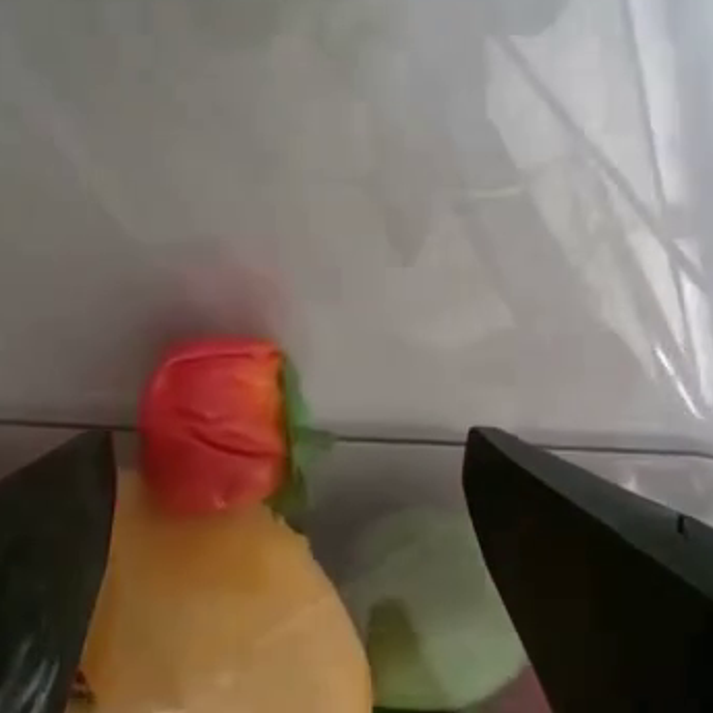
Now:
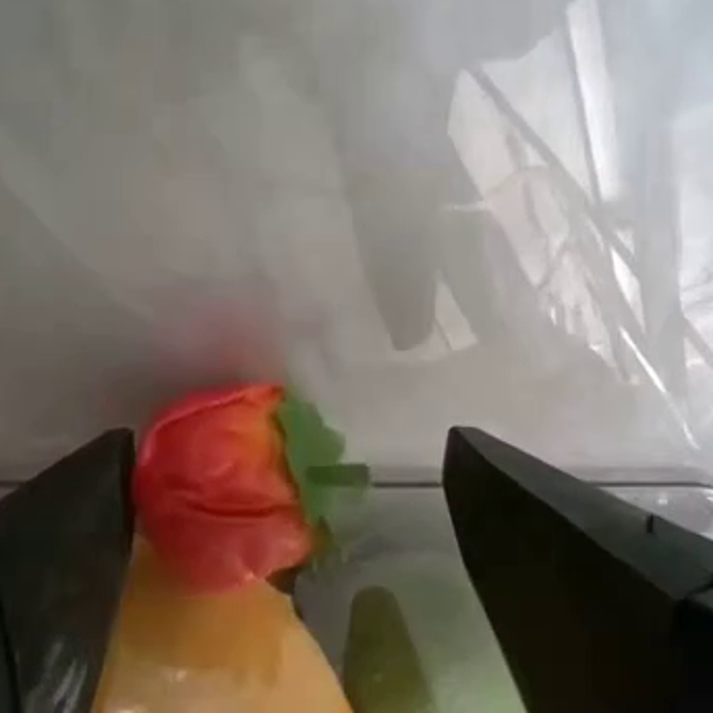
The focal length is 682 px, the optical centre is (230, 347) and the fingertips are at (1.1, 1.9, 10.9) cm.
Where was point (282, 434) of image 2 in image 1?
[283, 392]
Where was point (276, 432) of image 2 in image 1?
[278, 389]
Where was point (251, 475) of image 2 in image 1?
[251, 421]
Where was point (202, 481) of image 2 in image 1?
[208, 417]
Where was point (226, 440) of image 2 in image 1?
[234, 386]
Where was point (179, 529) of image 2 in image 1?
[186, 455]
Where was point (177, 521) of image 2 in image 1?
[184, 447]
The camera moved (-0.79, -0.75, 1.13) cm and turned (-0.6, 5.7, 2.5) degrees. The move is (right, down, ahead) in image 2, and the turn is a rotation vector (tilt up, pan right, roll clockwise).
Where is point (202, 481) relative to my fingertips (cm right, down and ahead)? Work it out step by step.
Match in image 1: (208, 417)
Lens distortion: small
With the camera's turn undone = (208, 417) rotated by (0.6, -5.7, -2.5) degrees = (143, 413)
Parallax in y = 413 - 481 = -68 px
Pixels from centre = 413 - 347 = 66 px
Depth = (focal length * move down - pixels from centre * move ahead) / parallax = (682 * (-0.75) - 66 * 1.13) / (-68) = (-511.5 - 74.58) / (-68) = -586.08 / (-68) = 8.6 cm
Right of the camera = (x - centre x) * depth / focal length = (202 - 230) * 8.6 / 682 = -0.4 cm
Down from the camera = (y - centre y) * depth / focal length = (481 - 347) * 8.6 / 682 = 1.7 cm
From the fingertips = (right, down, depth) - fingertips = (-0.4, 1.7, 8.6) - (1.1, 1.9, 10.9) = (-1.5, -0.2, -2.3) cm
Between the fingers? yes
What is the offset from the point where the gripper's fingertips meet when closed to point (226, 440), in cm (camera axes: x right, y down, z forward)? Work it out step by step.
Match in image 1: (234, 386)
Lens distortion: small
With the camera's turn undone = (234, 386) rotated by (0.6, -5.7, -2.5) degrees = (168, 380)
Parallax in y = 380 - 440 = -60 px
Pixels from centre = 380 - 347 = 33 px
Depth = (focal length * move down - pixels from centre * move ahead) / parallax = (682 * (-0.75) - 33 * 1.13) / (-60) = (-511.5 - 37.29) / (-60) = -548.79 / (-60) = 9.1 cm
Right of the camera = (x - centre x) * depth / focal length = (226 - 230) * 9.1 / 682 = -0.1 cm
Down from the camera = (y - centre y) * depth / focal length = (440 - 347) * 9.1 / 682 = 1.2 cm
From the fingertips = (right, down, depth) - fingertips = (-0.1, 1.2, 9.1) - (1.1, 1.9, 10.9) = (-1.2, -0.7, -1.8) cm
Between the fingers? maybe
